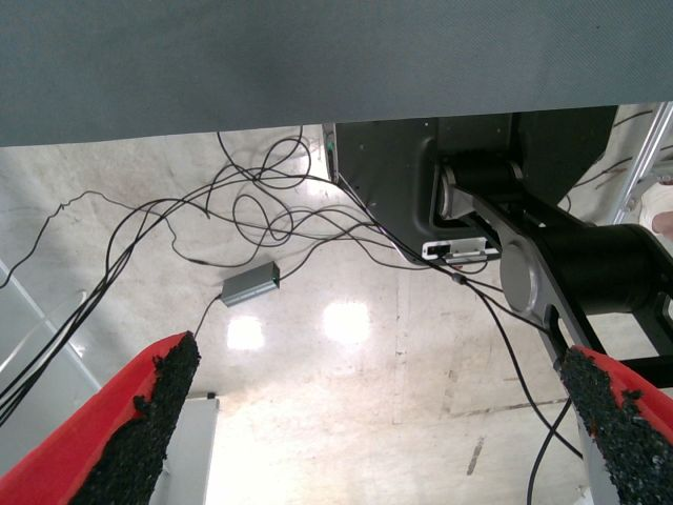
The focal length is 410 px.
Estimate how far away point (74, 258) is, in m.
1.365
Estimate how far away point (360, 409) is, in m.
2.183
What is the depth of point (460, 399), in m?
2.207
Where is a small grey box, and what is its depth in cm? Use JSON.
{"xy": [253, 283], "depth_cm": 140.6}
